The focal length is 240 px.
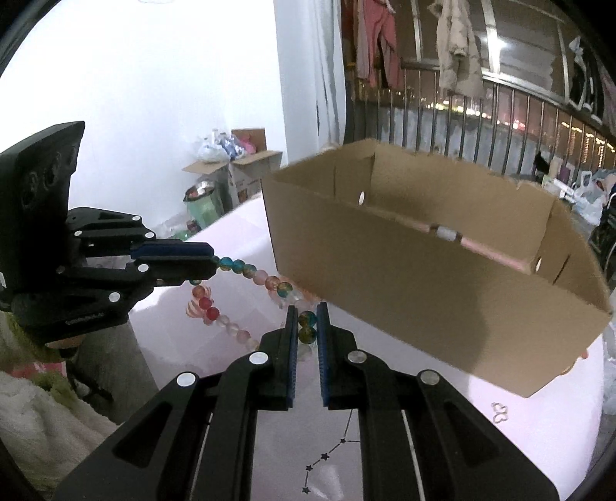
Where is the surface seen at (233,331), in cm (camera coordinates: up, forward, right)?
(-7.1, 20.6, -6.7)

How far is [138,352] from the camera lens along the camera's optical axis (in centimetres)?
19.5

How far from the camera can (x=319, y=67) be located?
1.051 metres

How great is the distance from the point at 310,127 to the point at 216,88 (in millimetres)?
724

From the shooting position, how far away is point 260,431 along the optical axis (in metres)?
0.133

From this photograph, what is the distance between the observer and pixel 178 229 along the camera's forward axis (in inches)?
50.96

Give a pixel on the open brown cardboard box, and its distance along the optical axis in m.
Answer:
(423,301), 0.143 m

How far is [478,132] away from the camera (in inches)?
57.10

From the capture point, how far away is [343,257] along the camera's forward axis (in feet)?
0.577

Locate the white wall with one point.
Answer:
(127,77)

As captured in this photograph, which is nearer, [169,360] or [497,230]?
[169,360]

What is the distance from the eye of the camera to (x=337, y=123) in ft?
4.264

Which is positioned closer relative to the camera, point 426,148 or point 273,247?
point 273,247

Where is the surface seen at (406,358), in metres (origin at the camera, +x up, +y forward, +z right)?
(-0.085, 0.169, 0.083)

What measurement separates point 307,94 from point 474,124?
4.951 ft

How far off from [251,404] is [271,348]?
0.096ft

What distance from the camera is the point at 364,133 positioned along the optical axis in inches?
88.34

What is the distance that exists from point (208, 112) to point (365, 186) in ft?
4.797
